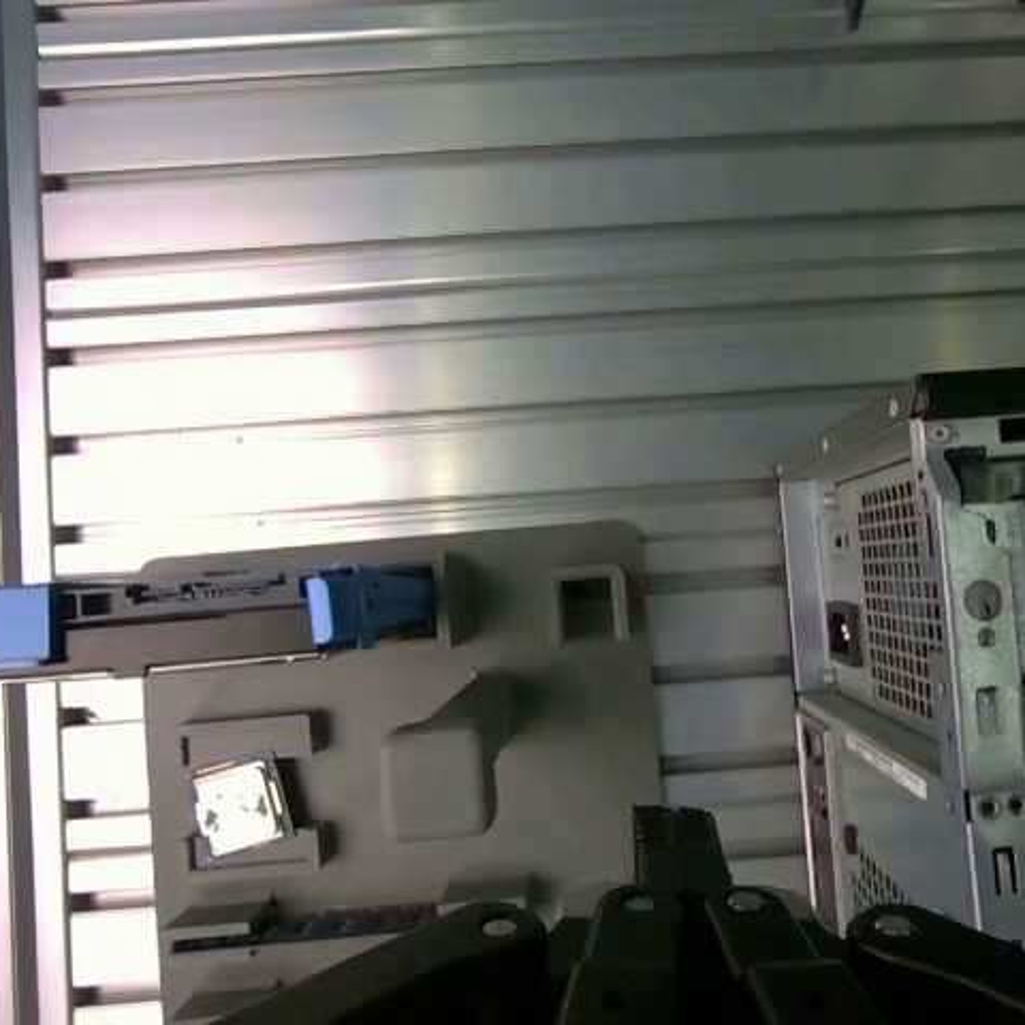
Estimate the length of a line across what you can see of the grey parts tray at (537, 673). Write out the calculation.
True span: about 21.6 cm
Opposite edges: (153, 792), (657, 750)
Span in pixels = sqrt((657 - 153)^2 + (792 - 750)^2) = 506 px
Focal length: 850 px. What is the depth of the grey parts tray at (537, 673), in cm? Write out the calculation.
Depth = focal length * true span / span in pixels = 850 * 21.6 / 506 = 36.3 cm
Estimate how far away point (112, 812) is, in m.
0.366
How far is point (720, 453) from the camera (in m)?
0.378
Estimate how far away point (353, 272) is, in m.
0.379
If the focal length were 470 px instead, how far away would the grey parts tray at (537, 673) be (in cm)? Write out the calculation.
Depth = focal length * true span / span in pixels = 470 * 21.6 / 506 = 20.1 cm
